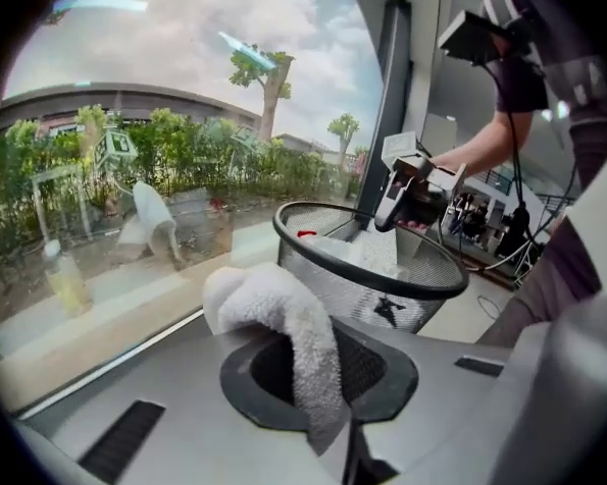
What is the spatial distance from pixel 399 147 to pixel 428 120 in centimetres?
188.4

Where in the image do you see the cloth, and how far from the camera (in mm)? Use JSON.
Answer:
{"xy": [289, 325], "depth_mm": 80}

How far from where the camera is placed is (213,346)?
0.210 ft

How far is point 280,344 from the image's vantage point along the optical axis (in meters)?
0.075

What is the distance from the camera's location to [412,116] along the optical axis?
116.2cm

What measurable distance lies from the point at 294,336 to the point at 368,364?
42mm

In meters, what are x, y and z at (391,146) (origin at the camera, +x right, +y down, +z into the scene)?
(0.162, -0.181, 0.234)

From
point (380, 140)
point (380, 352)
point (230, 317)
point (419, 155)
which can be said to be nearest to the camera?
point (380, 352)

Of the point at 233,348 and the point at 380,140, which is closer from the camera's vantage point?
the point at 233,348

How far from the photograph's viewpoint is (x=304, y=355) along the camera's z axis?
74 mm

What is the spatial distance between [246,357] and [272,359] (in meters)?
0.019

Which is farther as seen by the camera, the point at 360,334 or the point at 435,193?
the point at 435,193

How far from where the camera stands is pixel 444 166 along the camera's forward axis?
19.0 centimetres

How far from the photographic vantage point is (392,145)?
23.3cm

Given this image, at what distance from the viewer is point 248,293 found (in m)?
0.087

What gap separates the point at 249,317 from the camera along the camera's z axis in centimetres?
8.2

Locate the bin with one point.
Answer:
(391, 294)

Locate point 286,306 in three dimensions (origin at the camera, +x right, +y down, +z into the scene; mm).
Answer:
(-10, 36, 82)
